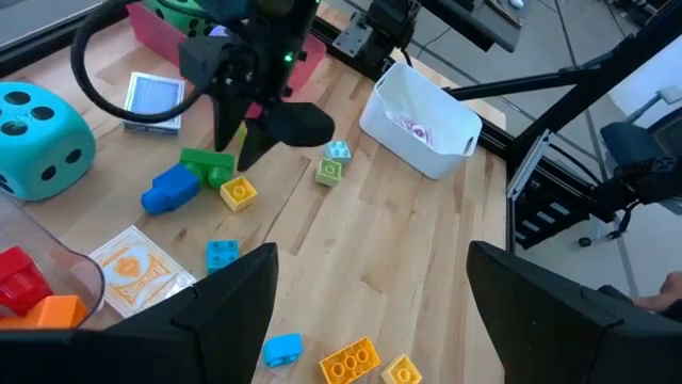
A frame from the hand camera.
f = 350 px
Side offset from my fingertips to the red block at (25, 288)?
I'd say 25.3 centimeters to the left.

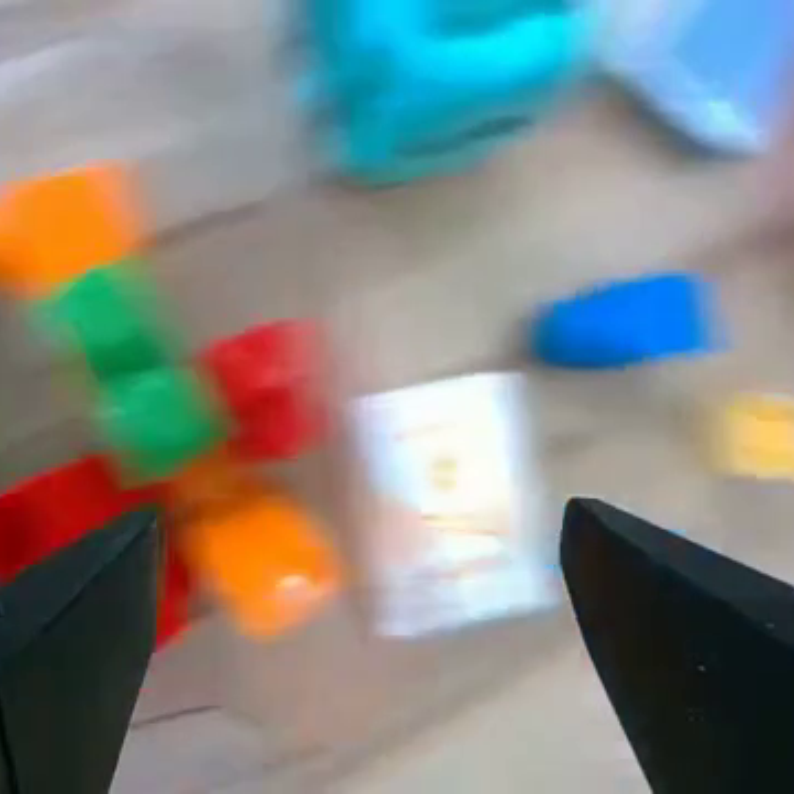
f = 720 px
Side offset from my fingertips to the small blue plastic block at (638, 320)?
I'd say 11.7 centimeters to the right.

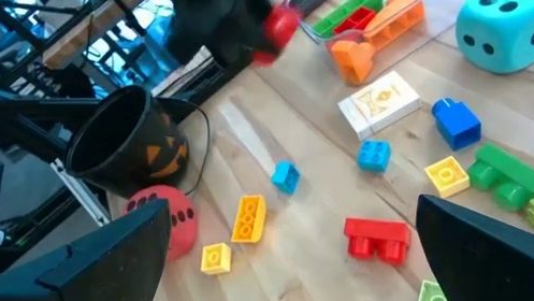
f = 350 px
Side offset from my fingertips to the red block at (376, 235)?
I'd say 9.8 centimeters to the right.

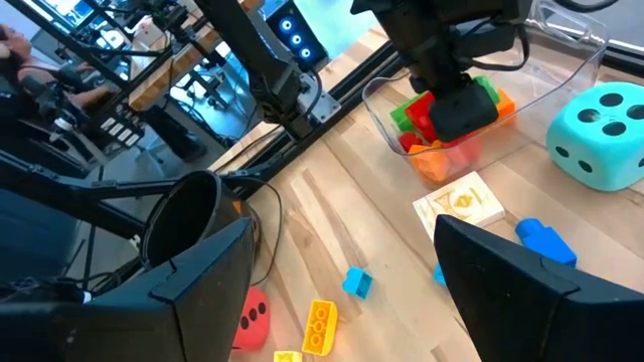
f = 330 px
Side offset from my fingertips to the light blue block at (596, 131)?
I'd say 25.6 centimeters to the right.

